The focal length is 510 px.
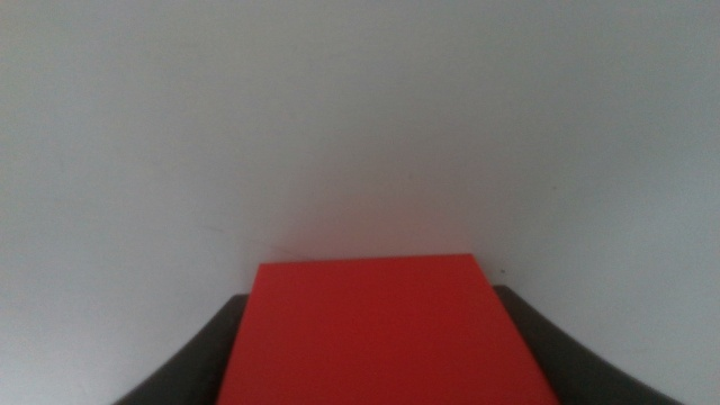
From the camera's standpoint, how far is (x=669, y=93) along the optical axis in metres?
0.104

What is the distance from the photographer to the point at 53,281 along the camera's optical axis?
11.6 cm

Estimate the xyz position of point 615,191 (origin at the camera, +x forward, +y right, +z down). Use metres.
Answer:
(0.111, 0.054, -0.003)

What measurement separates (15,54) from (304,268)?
72 mm

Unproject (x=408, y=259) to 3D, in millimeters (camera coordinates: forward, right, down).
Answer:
(119, 10, 13)

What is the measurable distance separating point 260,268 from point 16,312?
0.192 ft

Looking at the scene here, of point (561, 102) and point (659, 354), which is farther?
point (659, 354)

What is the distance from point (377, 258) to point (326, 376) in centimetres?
4.1

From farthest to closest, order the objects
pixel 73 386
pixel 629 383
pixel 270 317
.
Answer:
1. pixel 73 386
2. pixel 270 317
3. pixel 629 383

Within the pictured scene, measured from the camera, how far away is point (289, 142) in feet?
0.346

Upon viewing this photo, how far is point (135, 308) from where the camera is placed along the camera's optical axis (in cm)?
11.9

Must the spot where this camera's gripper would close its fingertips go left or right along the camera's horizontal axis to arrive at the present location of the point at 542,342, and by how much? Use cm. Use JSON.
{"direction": "right", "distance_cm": 2.7}

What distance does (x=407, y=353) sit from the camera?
0.087 metres

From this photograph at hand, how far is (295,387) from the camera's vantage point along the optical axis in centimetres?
8.0

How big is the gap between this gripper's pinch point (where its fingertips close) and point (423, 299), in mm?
22

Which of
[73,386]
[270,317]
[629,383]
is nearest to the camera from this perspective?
[629,383]

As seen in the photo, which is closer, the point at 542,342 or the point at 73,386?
the point at 542,342

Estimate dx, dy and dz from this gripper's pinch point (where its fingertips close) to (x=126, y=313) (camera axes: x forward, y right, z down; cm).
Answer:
(0.1, -5.9, -0.3)

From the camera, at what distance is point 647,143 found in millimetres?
108

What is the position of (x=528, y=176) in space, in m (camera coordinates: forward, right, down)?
(0.110, 0.035, -0.006)

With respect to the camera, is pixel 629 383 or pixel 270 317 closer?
pixel 629 383

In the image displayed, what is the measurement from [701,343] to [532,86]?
0.080 m

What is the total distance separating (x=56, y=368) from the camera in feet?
0.409

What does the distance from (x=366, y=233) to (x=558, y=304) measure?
0.162ft

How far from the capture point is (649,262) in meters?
0.118

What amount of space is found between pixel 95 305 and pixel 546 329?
0.099 meters
